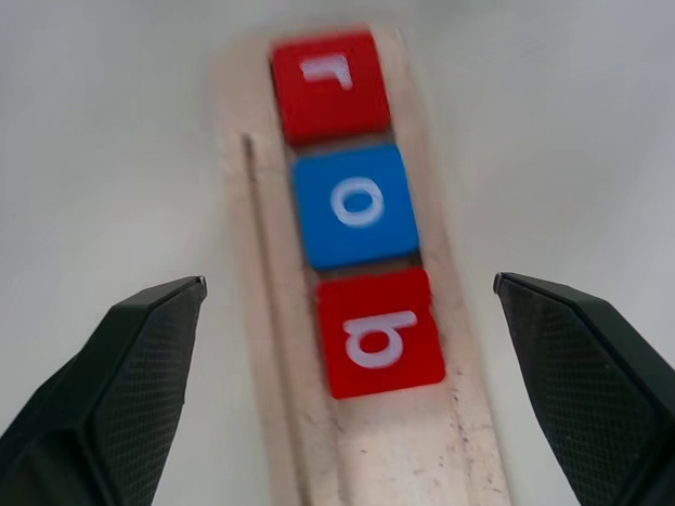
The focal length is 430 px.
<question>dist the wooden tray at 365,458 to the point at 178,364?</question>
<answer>56mm</answer>
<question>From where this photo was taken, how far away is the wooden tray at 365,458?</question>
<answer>110mm</answer>
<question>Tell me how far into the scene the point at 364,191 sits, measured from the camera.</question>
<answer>112mm</answer>
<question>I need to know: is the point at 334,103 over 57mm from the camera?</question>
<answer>Yes</answer>
